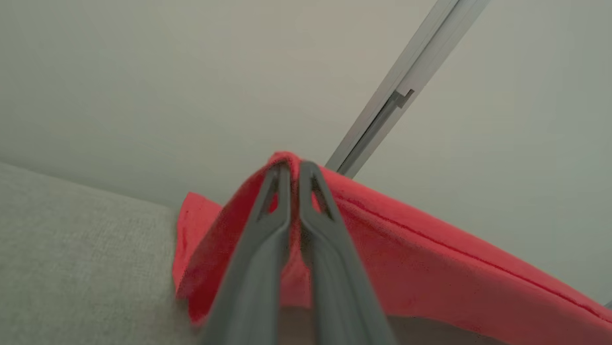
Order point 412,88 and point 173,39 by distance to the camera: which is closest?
point 173,39
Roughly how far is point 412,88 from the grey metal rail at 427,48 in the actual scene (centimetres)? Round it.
6
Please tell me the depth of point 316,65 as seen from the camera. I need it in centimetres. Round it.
47
